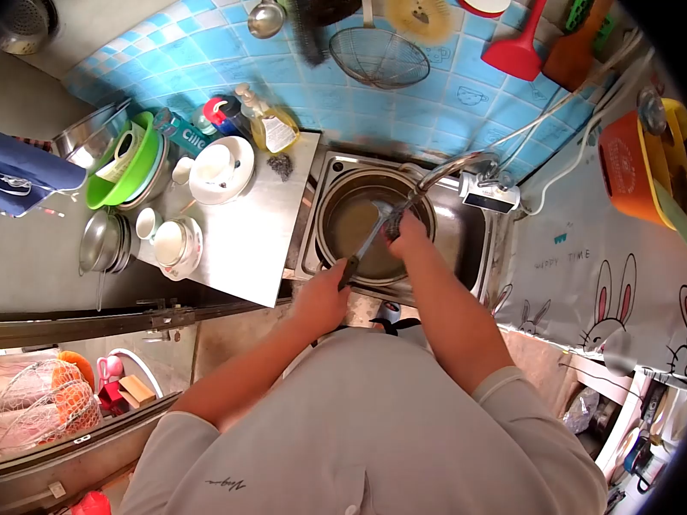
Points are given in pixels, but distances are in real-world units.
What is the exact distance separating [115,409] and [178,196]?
2497 millimetres

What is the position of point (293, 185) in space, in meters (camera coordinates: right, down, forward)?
(-0.132, -0.195, 0.685)

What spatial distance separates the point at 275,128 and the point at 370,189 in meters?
0.323

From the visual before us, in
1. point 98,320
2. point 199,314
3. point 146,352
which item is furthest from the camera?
point 146,352

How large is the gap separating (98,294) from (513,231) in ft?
4.437

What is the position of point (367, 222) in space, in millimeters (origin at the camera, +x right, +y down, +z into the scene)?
(69, -100, 743)

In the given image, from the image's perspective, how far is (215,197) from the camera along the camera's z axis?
2.041 ft

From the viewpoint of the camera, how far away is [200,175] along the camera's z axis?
59.0 centimetres

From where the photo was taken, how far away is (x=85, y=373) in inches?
44.63

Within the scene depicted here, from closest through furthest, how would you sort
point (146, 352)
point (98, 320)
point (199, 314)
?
point (98, 320) < point (199, 314) < point (146, 352)

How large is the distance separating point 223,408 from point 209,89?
0.739m

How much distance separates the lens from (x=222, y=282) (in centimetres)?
68.5

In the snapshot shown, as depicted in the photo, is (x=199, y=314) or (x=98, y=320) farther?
(x=199, y=314)

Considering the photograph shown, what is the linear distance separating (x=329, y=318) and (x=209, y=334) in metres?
1.436

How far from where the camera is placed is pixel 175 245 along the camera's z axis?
0.623 m

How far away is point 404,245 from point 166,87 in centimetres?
77.7

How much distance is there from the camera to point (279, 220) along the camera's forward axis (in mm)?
678

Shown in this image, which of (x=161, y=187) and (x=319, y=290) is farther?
(x=161, y=187)

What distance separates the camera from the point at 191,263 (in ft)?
2.273

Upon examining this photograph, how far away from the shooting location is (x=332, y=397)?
0.257m

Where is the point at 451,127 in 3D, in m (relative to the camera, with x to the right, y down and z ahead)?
(0.265, -0.309, 0.541)

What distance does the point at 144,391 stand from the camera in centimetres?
141.7
